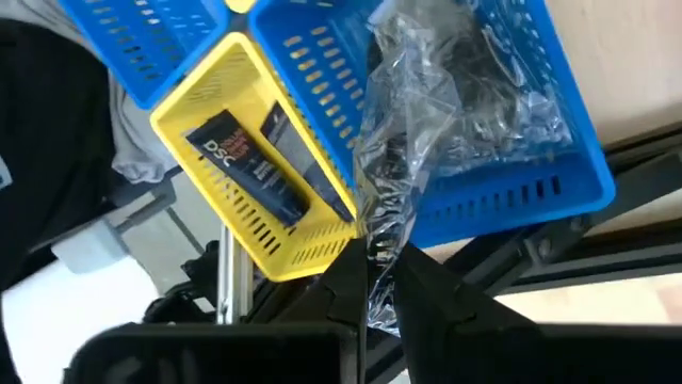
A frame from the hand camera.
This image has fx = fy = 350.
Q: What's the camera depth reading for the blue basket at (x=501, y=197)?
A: 18 centimeters
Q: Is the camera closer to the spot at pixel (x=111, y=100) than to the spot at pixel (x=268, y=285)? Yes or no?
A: no
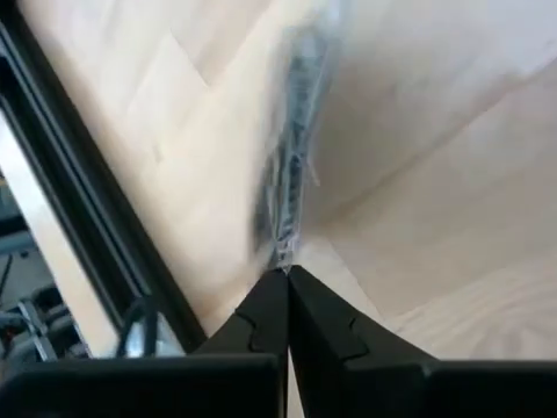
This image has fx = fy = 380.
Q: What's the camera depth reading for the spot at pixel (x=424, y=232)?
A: 15 centimeters
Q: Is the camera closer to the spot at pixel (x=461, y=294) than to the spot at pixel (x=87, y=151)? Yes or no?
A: yes
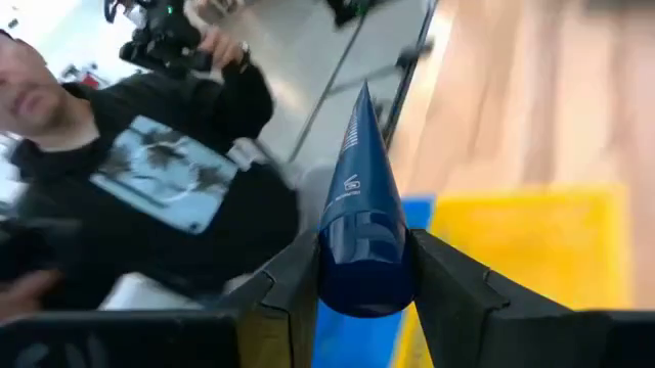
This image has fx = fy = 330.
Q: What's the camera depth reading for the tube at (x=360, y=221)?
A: 9 centimeters
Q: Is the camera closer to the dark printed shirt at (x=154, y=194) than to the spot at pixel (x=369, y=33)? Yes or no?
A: yes
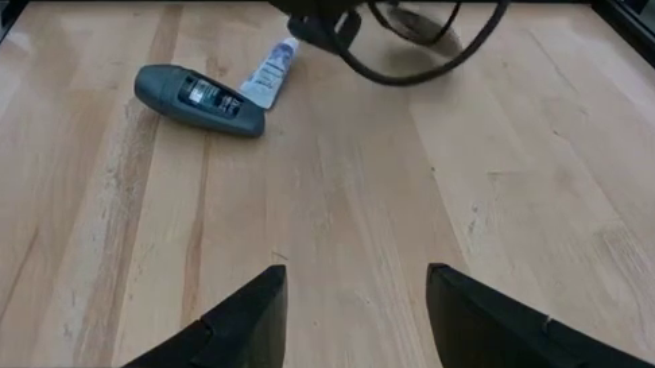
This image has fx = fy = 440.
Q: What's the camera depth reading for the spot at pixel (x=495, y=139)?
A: 41 centimeters
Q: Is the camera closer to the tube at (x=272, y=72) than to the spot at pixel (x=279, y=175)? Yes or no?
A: no
